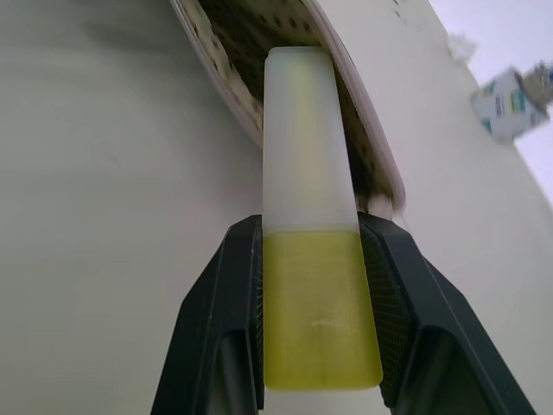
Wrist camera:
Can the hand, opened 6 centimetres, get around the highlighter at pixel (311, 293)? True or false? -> true
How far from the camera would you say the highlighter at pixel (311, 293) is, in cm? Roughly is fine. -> approx. 7 centimetres
